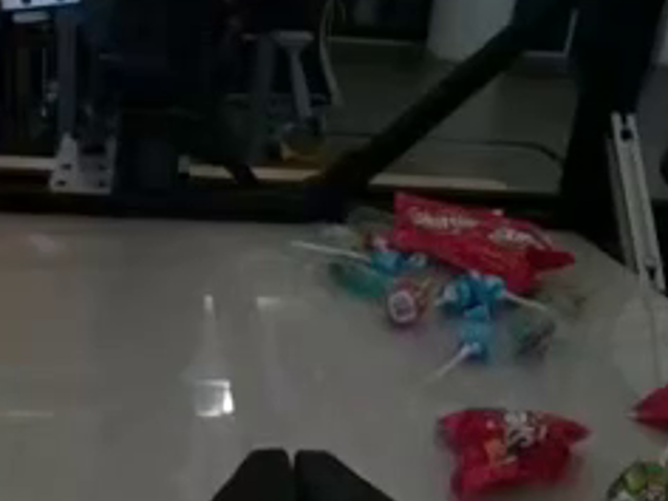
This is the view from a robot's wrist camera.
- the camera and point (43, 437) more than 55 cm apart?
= Nope.
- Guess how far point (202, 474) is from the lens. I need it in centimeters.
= 39.6
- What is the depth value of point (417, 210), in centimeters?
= 72.9
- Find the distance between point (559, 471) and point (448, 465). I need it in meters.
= 0.048
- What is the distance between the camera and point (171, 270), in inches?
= 24.7
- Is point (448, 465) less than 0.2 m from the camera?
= Nope.
